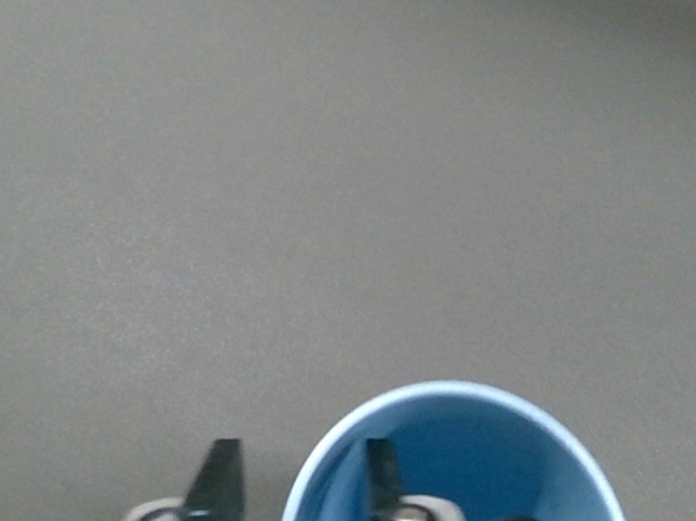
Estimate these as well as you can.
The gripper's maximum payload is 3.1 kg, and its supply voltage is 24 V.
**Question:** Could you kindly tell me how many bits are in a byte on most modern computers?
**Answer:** Eight bits.

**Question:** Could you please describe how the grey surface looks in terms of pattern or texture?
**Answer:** The grey surface looks plain, with a fine, faint speckle.

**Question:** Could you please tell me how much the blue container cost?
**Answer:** Sorry, the photo can't tell me its price.

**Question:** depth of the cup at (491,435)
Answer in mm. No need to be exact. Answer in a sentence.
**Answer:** It's about 190 mm away.

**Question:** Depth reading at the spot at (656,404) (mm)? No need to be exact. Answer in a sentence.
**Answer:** That's 254 mm.

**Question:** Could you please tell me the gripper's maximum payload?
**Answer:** The gripper's maximum payload is 3.1 kg.

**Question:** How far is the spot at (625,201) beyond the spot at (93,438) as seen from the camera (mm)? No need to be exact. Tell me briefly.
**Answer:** 54 mm more distance.

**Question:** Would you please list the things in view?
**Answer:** A blue cup, gripper fingers and a grey surface.

